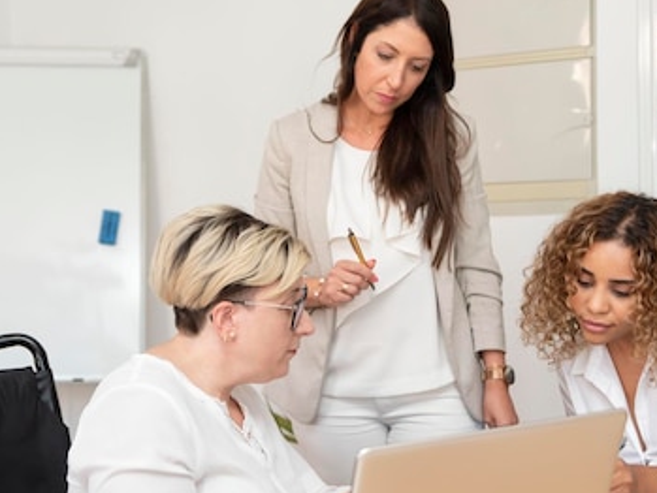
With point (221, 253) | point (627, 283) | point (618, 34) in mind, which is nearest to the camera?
point (221, 253)

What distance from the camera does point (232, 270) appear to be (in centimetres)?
162

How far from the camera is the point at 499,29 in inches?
137

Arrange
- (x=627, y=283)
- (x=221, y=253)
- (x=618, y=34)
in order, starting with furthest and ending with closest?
1. (x=618, y=34)
2. (x=627, y=283)
3. (x=221, y=253)

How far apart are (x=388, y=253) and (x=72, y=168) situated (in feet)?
5.85

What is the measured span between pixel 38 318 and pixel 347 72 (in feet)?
5.91

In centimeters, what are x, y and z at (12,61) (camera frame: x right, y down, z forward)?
(-101, -59, 392)

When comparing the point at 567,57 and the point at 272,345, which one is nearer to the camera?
the point at 272,345

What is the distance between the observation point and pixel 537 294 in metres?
2.24

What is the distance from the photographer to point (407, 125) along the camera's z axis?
7.69ft

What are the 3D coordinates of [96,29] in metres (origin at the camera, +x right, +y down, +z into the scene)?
(-0.78, -0.73, 4.14)

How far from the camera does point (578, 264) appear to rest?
6.95ft

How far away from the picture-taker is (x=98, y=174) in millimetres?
3830

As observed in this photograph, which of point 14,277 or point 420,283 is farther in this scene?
point 14,277

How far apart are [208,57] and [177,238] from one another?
2.41 metres

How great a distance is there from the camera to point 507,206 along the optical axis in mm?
3484

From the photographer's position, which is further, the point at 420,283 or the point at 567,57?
the point at 567,57

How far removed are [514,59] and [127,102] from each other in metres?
1.24

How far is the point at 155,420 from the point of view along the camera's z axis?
149 centimetres

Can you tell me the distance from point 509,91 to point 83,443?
2.23 metres

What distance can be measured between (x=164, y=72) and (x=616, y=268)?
7.58ft

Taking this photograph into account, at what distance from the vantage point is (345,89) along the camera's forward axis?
7.69 feet

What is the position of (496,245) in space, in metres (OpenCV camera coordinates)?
(0.48, 0.00, 3.50)
